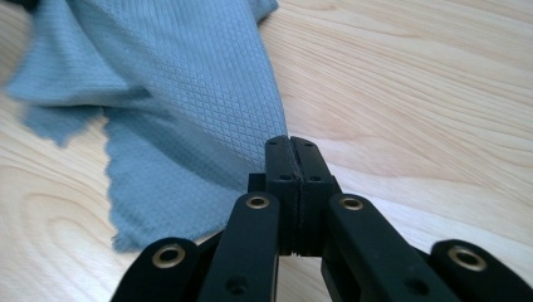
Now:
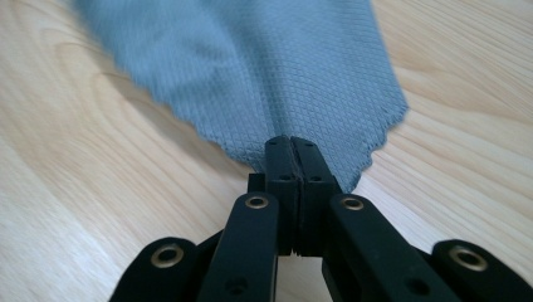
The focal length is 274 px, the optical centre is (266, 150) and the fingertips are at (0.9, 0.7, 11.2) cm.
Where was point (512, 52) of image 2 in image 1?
[439, 103]
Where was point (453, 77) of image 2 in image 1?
[381, 141]
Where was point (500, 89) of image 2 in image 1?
[430, 147]
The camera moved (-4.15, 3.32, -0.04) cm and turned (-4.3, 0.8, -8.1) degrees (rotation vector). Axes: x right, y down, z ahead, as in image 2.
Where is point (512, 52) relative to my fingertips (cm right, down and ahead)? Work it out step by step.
Match in image 1: (439, 103)
Lens distortion: small
Without the rotation = (439, 103) rotated by (4.3, -0.8, 8.1) degrees = (442, 107)
Shift in x = 442 - 512 = -70 px
Pixels from centre = 442 - 266 = 176 px
Depth = (focal length * move right - pixels from centre * move ahead) / shift = (274 * (-4.15) - 176 * (-0.04)) / (-70) = (-1137.1 - (-7.04)) / (-70) = -1130.06 / (-70) = 16.1 cm
Right of the camera ≈ 14.6 cm
Down from the camera ≈ -5.8 cm
From the fingertips = (right, down, depth) - fingertips = (14.6, -5.8, 16.1) - (0.9, 0.7, 11.2) = (13.7, -6.5, 4.9) cm
Between the fingers? no
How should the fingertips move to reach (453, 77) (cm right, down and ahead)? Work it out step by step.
Match in image 1: (381, 141)
Lens distortion: small
Without the rotation = (381, 141) rotated by (4.3, -0.8, 8.1) degrees = (378, 137)
Shift in x = 378 - 453 = -75 px
Pixels from centre = 378 - 266 = 112 px
Depth = (focal length * move right - pixels from centre * move ahead) / shift = (274 * (-4.15) - 112 * (-0.04)) / (-75) = (-1137.1 - (-4.48)) / (-75) = -1132.62 / (-75) = 15.1 cm
Right of the camera = (x - centre x) * depth / focal length = (453 - 266) * 15.1 / 274 = 10.3 cm
Down from the camera = (y - centre y) * depth / focal length = (77 - 150) * 15.1 / 274 = -4.0 cm
From the fingertips = (right, down, depth) - fingertips = (10.3, -4.0, 15.1) - (0.9, 0.7, 11.2) = (9.4, -4.7, 3.9) cm
Between the fingers? no
